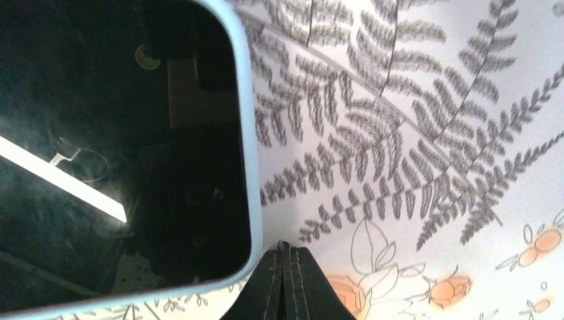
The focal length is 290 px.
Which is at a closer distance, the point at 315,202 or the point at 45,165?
the point at 45,165

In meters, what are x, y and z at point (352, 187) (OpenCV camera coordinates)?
(0.021, 0.008, 0.089)

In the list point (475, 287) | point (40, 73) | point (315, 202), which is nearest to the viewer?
point (40, 73)

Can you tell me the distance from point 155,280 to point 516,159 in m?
0.123

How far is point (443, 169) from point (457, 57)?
34 millimetres

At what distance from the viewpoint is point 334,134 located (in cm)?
8.1

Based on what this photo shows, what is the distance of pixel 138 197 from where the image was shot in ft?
0.244

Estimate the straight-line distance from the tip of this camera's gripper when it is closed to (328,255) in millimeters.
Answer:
14

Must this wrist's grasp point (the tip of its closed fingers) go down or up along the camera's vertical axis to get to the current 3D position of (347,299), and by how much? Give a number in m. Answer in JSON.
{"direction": "down", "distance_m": 0.019}

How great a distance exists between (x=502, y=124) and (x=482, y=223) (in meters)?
0.039

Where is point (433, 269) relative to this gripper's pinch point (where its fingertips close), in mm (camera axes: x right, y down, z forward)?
(57, 8, 16)

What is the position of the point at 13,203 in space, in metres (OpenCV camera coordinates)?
(-0.067, 0.010, 0.070)

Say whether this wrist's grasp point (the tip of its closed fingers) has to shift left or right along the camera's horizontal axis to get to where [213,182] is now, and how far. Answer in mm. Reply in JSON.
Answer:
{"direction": "left", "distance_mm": 21}

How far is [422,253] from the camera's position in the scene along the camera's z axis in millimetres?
106

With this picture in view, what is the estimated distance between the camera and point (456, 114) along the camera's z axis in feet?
0.279

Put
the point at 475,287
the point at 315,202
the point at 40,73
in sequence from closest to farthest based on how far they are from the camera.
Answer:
the point at 40,73, the point at 315,202, the point at 475,287

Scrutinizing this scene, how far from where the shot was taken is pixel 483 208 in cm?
10.3

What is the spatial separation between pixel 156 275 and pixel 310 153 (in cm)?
5.7

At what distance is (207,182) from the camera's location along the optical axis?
76 millimetres

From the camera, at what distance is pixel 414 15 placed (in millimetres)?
71

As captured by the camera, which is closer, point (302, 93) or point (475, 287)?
point (302, 93)

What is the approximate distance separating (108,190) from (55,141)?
16mm

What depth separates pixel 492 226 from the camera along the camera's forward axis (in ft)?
0.352

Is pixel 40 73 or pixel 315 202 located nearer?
pixel 40 73

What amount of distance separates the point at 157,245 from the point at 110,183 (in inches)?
0.84

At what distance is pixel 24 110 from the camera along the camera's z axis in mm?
63

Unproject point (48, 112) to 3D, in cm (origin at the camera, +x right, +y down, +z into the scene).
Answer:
(-5.3, -1.1, 6.4)
